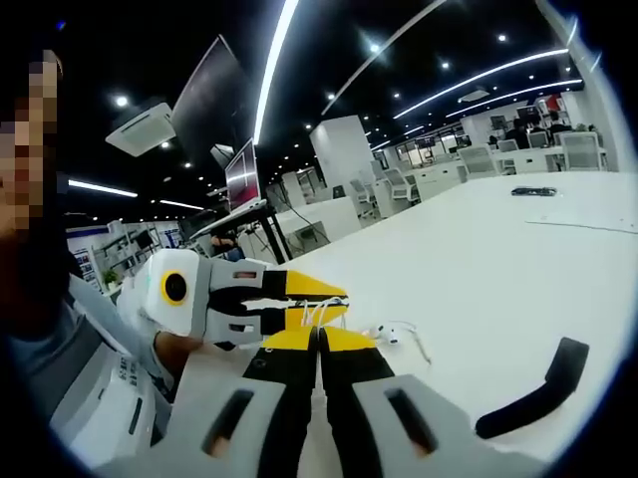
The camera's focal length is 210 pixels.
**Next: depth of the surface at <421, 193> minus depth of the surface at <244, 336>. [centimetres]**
approx. 256.3 centimeters

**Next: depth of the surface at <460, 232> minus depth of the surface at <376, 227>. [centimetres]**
approx. -25.8 centimeters

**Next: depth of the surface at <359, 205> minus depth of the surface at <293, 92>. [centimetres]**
approx. 130.1 centimeters

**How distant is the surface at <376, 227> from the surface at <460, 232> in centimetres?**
approx. 27.7 centimeters

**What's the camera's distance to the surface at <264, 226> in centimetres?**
approx. 94.5 centimeters

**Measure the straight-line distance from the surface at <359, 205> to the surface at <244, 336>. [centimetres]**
approx. 440.8 centimeters

